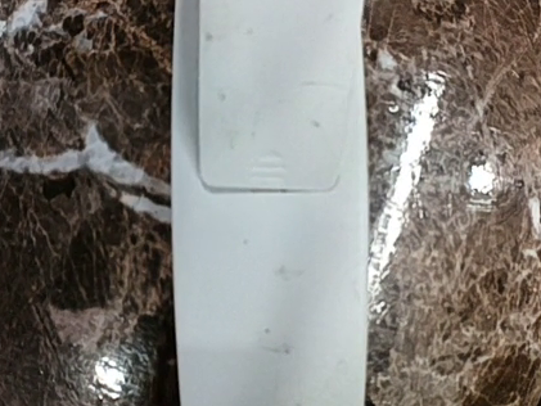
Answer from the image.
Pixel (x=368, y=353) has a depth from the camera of 9.9 centimeters.
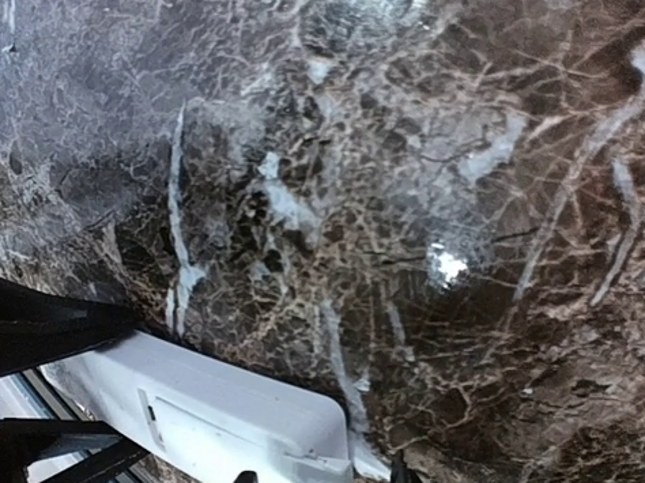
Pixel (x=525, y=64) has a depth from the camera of 6.8 centimeters.
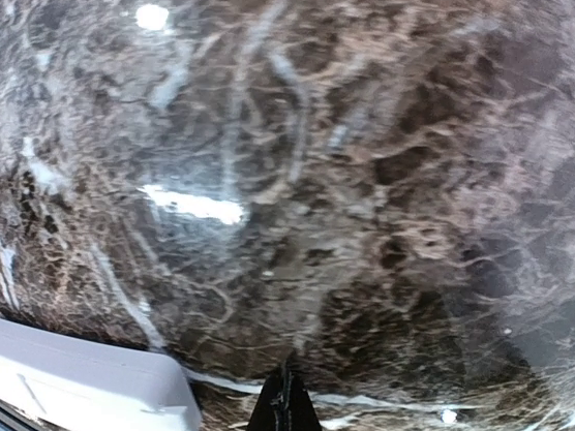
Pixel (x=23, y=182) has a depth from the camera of 8.2 centimeters.
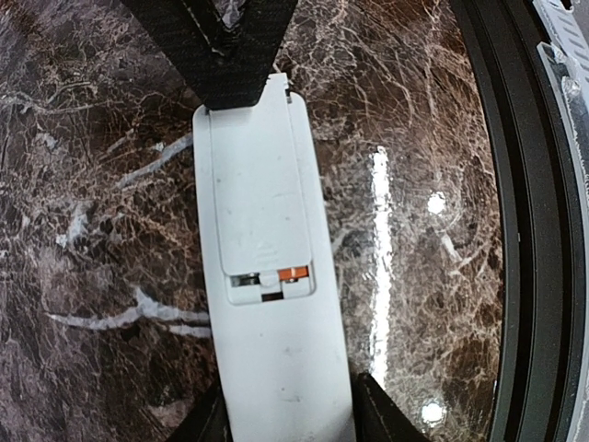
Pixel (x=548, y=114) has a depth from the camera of 11.8 centimeters.
